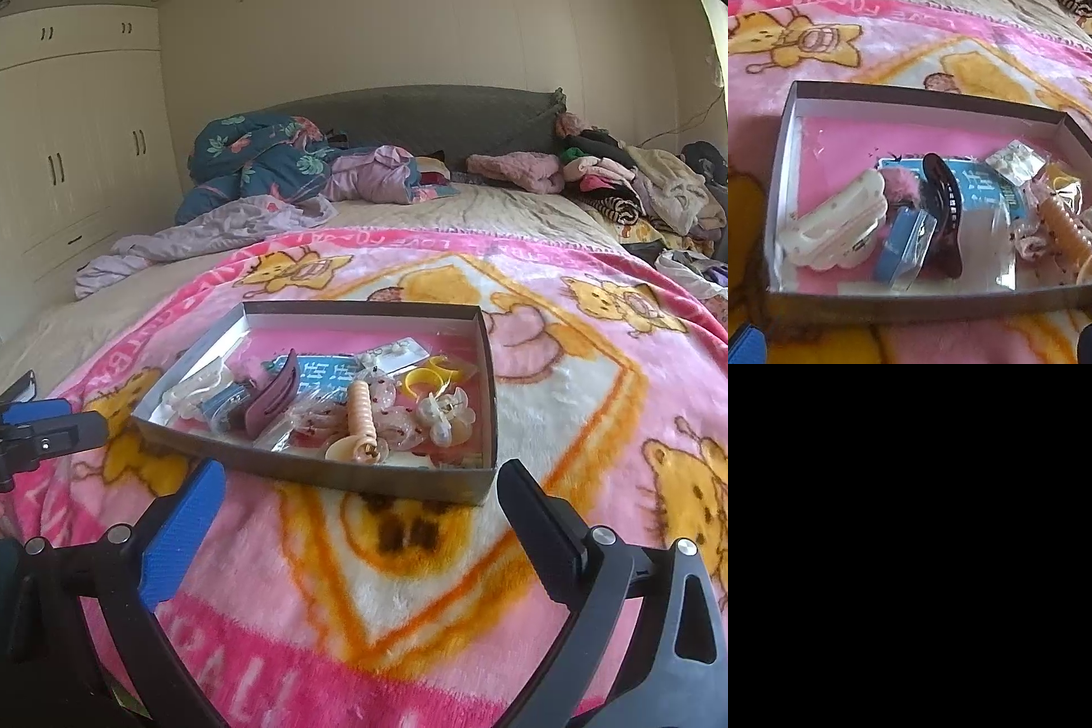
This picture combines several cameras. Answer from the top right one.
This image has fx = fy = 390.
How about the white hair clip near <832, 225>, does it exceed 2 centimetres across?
Yes

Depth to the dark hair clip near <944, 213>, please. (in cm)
I'd say 25.9 centimetres.

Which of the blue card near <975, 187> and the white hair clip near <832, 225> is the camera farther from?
The farther one is the blue card.

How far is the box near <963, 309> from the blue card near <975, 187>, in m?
0.134 metres or so.

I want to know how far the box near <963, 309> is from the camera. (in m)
It's 0.220 metres away.

